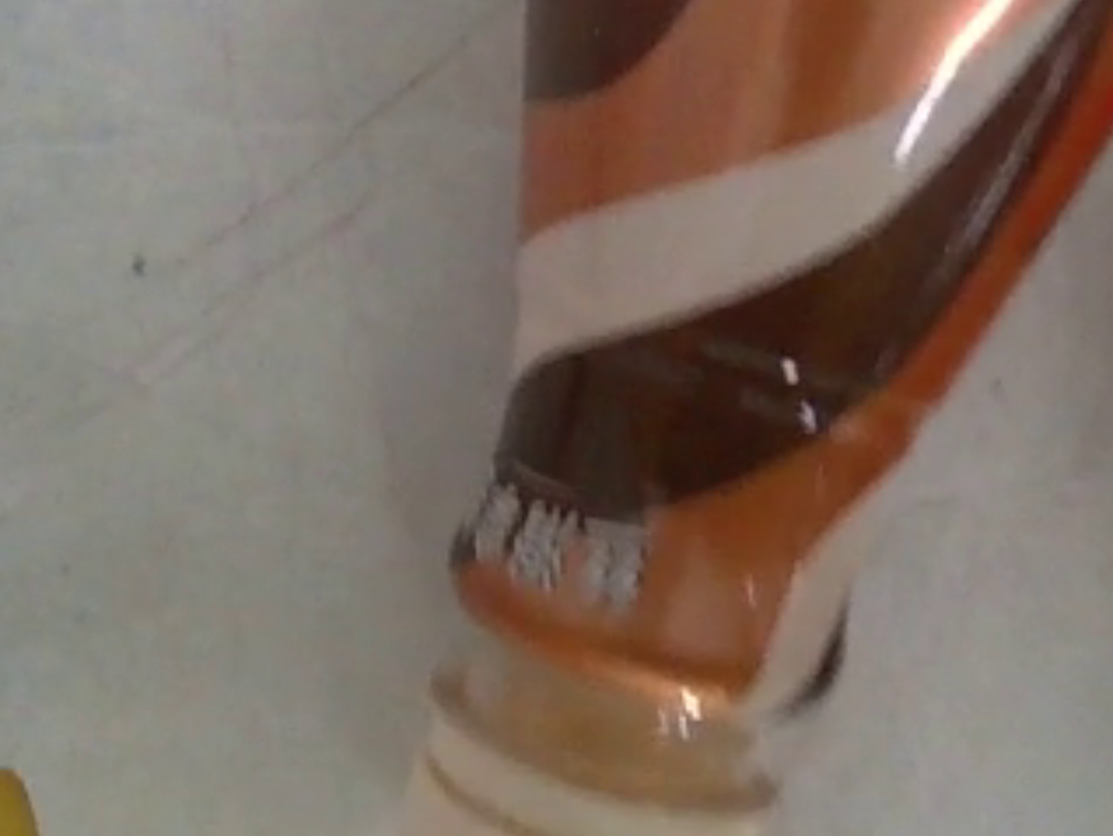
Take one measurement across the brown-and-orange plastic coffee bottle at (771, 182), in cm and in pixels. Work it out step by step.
Actual span ≈ 4.3 cm
Edges: (523, 99), (1024, 268)
Span in pixels = sqrt((1024 - 523)^2 + (268 - 99)^2) = 529 px
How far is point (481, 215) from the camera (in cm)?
14.9
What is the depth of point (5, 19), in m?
0.145
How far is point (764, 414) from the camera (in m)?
0.108
